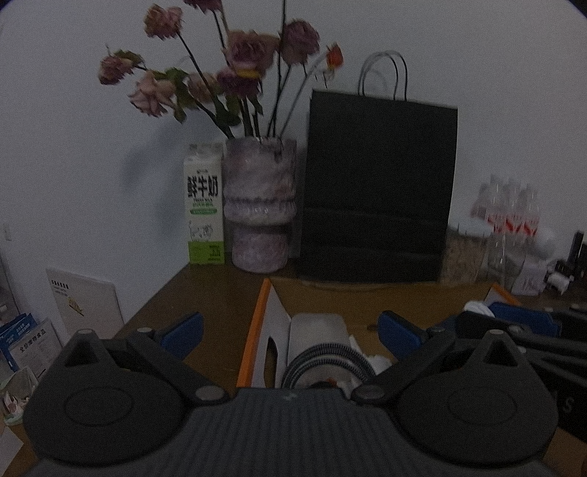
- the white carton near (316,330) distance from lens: 0.283 m
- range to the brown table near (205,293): 0.429 m
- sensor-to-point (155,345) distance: 0.080 m
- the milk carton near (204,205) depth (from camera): 0.492 m
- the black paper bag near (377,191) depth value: 0.431 m
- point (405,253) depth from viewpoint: 0.455 m
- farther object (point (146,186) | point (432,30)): point (146,186)
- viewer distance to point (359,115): 0.399 m
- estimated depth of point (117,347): 0.080 m
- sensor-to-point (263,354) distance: 0.225 m
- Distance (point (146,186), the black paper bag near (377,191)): 0.535 m
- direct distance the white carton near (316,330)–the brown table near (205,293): 0.223 m
